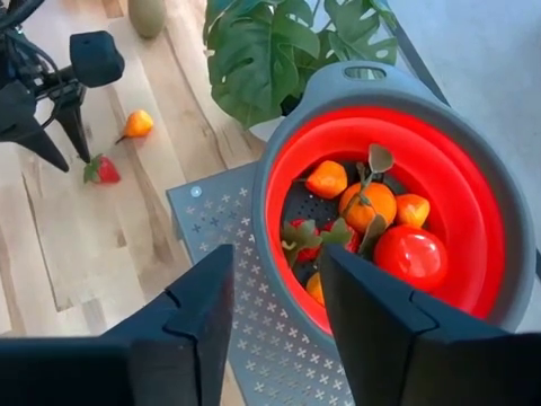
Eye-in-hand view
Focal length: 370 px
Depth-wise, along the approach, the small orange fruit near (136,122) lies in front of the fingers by 35 cm.
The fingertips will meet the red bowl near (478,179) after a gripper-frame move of 17 cm to the right, 3 cm down and 18 cm forward.
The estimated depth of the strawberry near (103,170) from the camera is 43 cm.
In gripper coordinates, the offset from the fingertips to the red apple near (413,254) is 11 cm to the right, 8 cm down and 15 cm forward.
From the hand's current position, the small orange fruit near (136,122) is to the left.
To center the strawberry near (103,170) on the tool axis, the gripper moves 18 cm to the left and 6 cm down.
